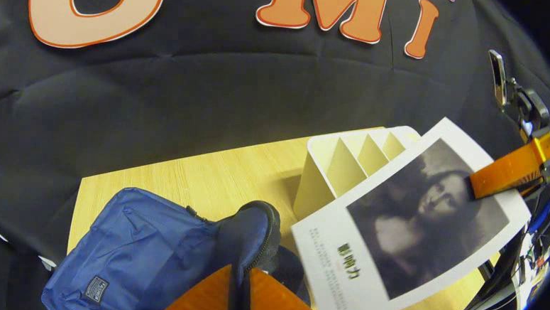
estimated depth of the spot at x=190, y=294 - 87 millimetres
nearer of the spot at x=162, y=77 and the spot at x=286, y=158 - the spot at x=162, y=77
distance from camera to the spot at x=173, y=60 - 381 millimetres
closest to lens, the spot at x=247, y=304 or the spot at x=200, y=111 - the spot at x=247, y=304
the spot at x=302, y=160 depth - 665 millimetres
